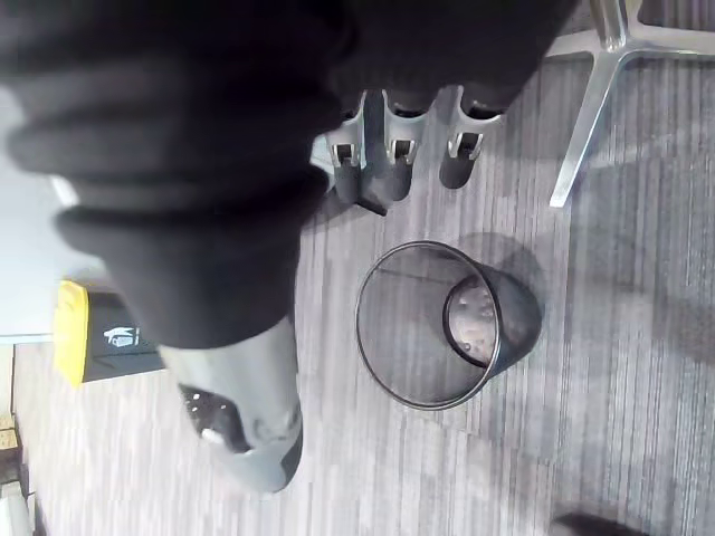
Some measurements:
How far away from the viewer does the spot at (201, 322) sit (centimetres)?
6.0 centimetres
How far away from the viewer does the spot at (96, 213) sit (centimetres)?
5.0 centimetres
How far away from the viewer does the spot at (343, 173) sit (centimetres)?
16.6 centimetres
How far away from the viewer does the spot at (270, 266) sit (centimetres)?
6.2 centimetres
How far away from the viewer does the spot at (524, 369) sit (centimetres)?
63.1 centimetres
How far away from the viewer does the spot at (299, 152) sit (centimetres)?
5.7 centimetres
